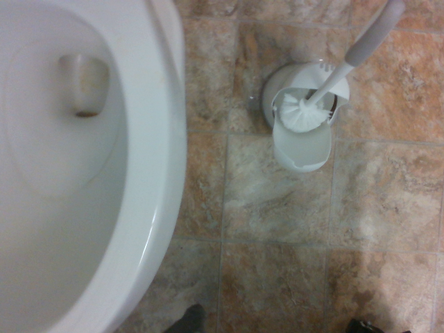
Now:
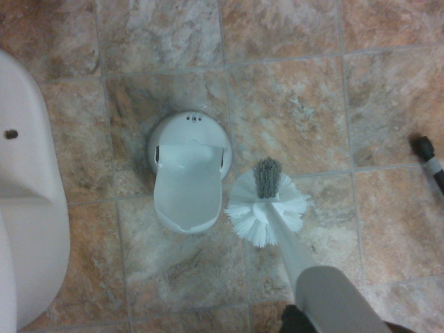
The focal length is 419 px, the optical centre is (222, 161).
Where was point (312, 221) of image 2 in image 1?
[400, 185]
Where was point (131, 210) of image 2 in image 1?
[239, 145]
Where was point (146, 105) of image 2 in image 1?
[270, 52]
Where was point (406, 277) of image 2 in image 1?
out of view
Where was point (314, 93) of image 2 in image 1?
[427, 66]
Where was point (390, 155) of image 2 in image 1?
out of view
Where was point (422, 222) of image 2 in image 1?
out of view
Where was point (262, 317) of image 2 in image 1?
[336, 261]
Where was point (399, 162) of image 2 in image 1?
out of view
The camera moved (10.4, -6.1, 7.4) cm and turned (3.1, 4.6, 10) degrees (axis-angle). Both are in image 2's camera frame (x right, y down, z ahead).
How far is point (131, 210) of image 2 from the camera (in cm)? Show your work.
In image 1: (239, 145)
Lens distortion: small
Corrected for the turn = (239, 145) rotated by (-3.1, -4.6, -10) degrees = (204, 168)
Shift in x = 204 - 131 = 73 px
Pixels from centre = 204 - 222 = -18 px
Depth = (focal length * move right - pixels from centre * move ahead) / shift = (419 * 10.4 - (-18) * 7.4) / 73 = (4357.6 - (-133.2)) / 73 = 4490.8 / 73 = 61.5 cm
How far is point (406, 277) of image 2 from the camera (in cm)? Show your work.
In image 1: out of view, so can't triangulate
Depth by eye ≈ 65.0 cm
